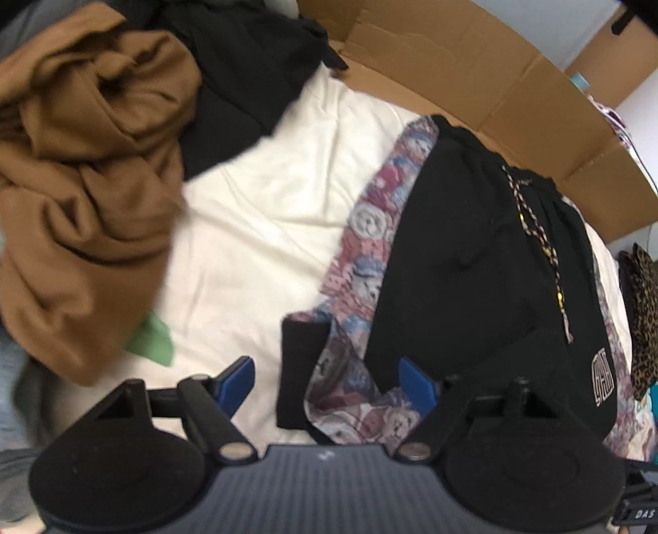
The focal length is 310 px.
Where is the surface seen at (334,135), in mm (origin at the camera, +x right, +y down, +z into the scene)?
(6, -142, 257)

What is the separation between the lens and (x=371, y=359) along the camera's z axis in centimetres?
19.8

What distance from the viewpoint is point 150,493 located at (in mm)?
42

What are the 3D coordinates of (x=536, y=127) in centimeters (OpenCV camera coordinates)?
(35.6, -27.8, 38.2)

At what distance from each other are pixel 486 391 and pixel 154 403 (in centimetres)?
10.2

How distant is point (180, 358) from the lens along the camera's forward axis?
17.4cm

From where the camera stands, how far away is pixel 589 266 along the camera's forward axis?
0.325m

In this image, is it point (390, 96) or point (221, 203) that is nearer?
point (221, 203)

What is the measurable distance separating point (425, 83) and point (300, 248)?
0.417 meters

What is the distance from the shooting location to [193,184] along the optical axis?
0.214m

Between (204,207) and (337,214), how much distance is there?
0.331 ft

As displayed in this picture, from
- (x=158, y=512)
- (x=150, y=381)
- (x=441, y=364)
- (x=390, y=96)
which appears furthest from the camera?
(x=390, y=96)

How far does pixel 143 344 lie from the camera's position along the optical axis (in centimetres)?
16.8

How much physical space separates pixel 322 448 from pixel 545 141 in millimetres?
584

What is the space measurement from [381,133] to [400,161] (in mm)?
54

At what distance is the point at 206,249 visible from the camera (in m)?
0.201

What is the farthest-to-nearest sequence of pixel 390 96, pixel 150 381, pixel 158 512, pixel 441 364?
pixel 390 96 → pixel 441 364 → pixel 150 381 → pixel 158 512

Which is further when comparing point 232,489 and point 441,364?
point 441,364

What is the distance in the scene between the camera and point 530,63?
0.298 m

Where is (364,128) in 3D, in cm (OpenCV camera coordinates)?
(3.7, -16.3, 27.9)

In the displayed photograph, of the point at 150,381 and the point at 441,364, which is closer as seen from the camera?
the point at 150,381

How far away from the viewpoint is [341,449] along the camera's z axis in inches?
2.39

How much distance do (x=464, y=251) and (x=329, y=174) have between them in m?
0.131
